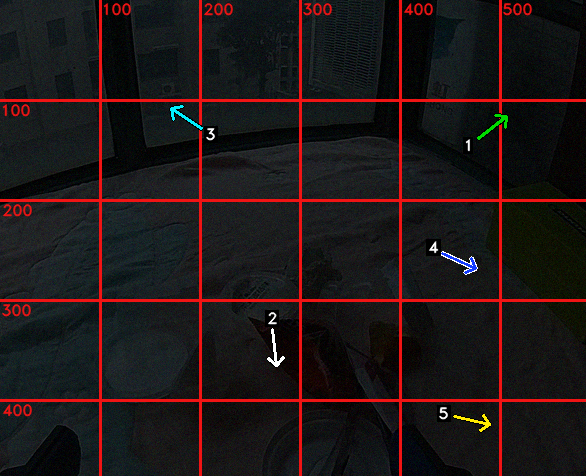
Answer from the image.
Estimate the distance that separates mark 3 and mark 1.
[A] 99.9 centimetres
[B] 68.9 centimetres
A

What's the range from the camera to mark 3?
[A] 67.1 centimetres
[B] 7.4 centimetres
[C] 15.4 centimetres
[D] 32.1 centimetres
A

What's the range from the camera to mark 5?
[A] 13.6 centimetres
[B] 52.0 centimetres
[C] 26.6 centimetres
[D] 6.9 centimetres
C

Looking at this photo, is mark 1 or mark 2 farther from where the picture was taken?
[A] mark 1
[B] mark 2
A

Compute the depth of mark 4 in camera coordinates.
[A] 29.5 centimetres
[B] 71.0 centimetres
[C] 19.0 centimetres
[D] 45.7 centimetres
D

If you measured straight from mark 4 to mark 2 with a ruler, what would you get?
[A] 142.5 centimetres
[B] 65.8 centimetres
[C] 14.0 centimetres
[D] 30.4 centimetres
D

